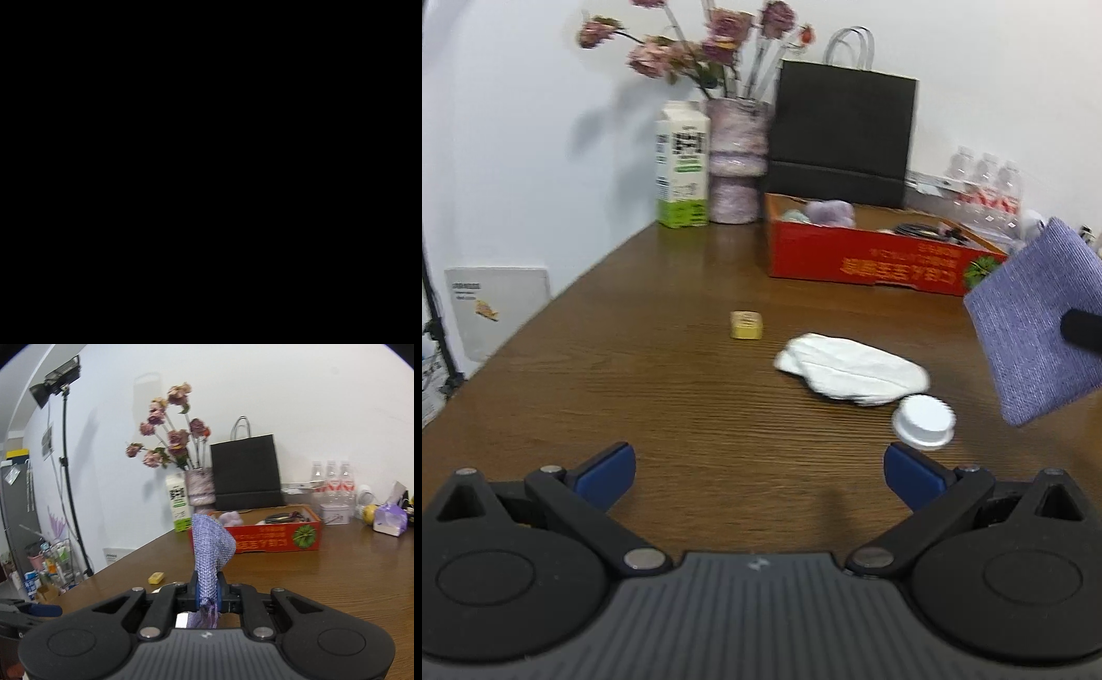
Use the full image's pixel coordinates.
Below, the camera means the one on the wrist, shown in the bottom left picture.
closer one (the shelves at [49, 558], the red box at [271, 543]) - The red box.
point [123, 600] z distance from camera - 77 mm.
nearer the camera, point [107, 422] or point [326, 636] - Point [326, 636].
deeper of point [48, 500] and point [91, 599] - Point [48, 500].
more remote of point [264, 538] and point [306, 463] - Point [306, 463].
point [264, 538] / the red box at [271, 543] distance - 22 mm.
